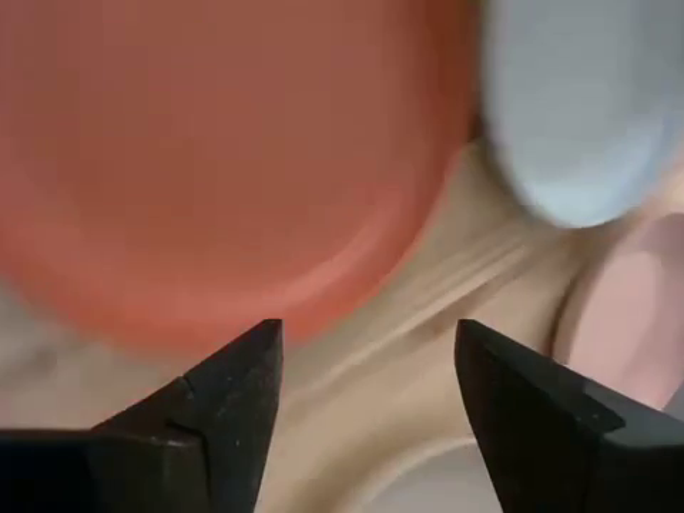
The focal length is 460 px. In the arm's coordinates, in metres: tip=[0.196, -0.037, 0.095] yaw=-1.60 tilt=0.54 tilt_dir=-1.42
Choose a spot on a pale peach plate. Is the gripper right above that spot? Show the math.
Pale peach plate: at (639, 301)
Spot straight below the gripper: (222, 244)
Offset right in the picture ~ 0.368 m
Offset up in the picture ~ -0.092 m
Picture right, in the arm's axes = (cos(yaw), sin(yaw)) = (cos(-1.60), sin(-1.60)) = (-0.029, -1.000)
Picture up, in the arm's axes = (-sin(yaw), cos(yaw)) = (1.000, -0.029)
Move = offset right * picture right + offset up * picture up = 0.368 * (-0.029, -1.000) + (-0.092) * (1.000, -0.029) = (-0.103, -0.365) m
Goal = tip + move = (0.196, -0.037) + (-0.103, -0.365) = (0.093, -0.402) m
Distance to move = sqrt((-0.103)**2 + (-0.365)**2) = 0.379 m
Lined up (within 0.02 m)? 0.379 >= 0.02, so no
